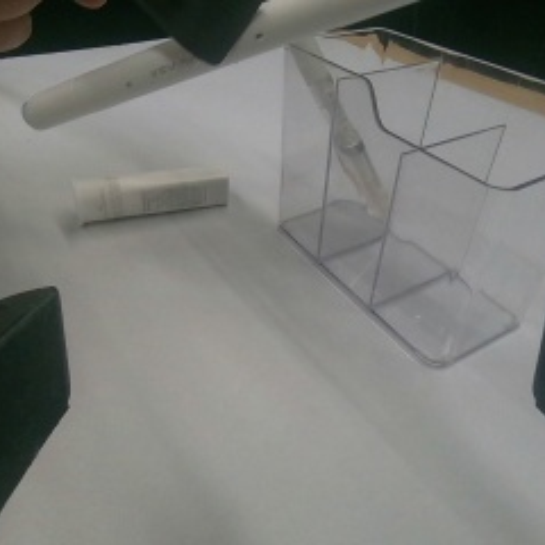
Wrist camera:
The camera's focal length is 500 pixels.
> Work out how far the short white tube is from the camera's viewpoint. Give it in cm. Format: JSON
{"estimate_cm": 28.3}
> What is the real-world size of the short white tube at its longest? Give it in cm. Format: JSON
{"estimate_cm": 8.7}
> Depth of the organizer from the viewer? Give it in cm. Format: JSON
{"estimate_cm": 17.0}
